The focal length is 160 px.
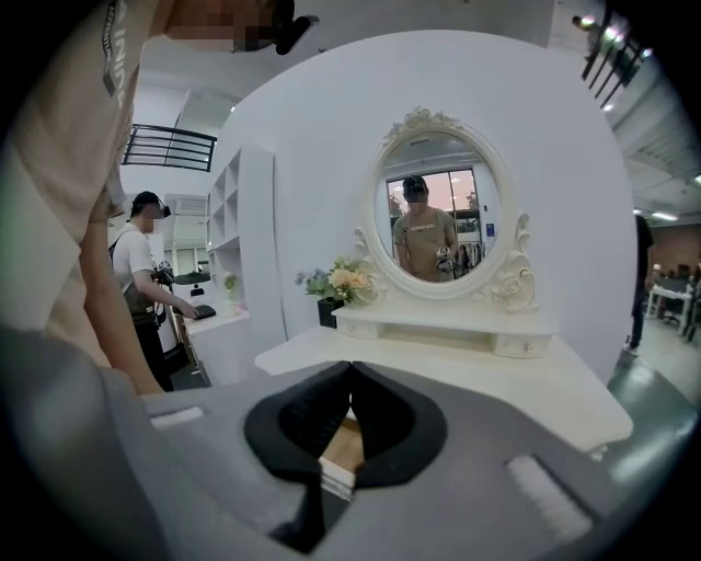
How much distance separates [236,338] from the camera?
889 millimetres

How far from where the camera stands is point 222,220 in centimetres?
130.7

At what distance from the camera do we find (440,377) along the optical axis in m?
0.349

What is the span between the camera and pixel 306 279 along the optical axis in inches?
32.79

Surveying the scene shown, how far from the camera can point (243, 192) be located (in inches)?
35.63

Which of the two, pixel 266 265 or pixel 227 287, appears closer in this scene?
pixel 266 265

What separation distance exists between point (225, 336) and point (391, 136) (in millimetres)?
1338

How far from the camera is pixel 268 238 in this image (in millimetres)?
1085

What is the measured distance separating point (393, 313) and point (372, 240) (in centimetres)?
29.9

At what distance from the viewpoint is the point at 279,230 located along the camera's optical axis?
42.66 inches

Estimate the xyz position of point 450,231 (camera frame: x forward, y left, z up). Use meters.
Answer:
(0.546, -0.375, 0.174)

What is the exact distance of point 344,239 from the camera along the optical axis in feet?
2.538

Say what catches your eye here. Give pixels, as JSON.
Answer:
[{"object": "oval mirror", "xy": [440, 214]}]

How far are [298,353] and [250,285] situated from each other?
682 millimetres

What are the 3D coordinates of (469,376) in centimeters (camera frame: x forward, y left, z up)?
(32.6, -30.1, -24.6)

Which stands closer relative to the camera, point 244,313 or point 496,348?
point 496,348

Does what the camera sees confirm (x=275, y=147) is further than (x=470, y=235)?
Yes

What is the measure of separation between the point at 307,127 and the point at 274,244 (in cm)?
84.3
